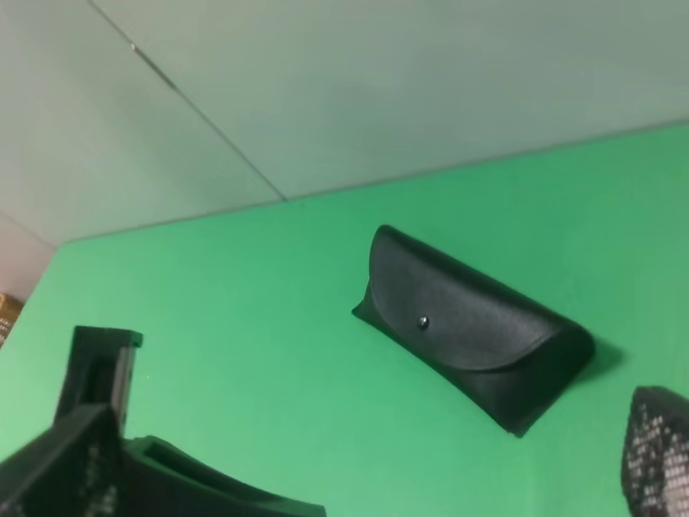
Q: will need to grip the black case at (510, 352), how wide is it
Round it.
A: 7 cm
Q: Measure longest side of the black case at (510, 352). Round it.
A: 14 cm
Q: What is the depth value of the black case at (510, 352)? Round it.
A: 37 cm
